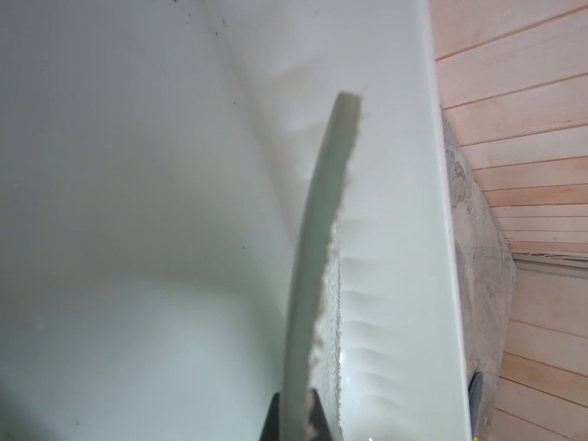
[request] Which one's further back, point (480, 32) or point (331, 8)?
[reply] point (480, 32)
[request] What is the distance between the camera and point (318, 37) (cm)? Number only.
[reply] 10.5
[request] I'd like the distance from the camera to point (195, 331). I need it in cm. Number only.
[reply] 11.5
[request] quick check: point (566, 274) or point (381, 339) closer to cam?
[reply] point (381, 339)
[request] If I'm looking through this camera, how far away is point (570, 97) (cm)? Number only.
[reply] 28.2
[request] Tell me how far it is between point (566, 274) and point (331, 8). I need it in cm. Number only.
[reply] 81.3
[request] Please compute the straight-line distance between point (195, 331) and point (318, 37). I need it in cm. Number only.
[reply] 11.0
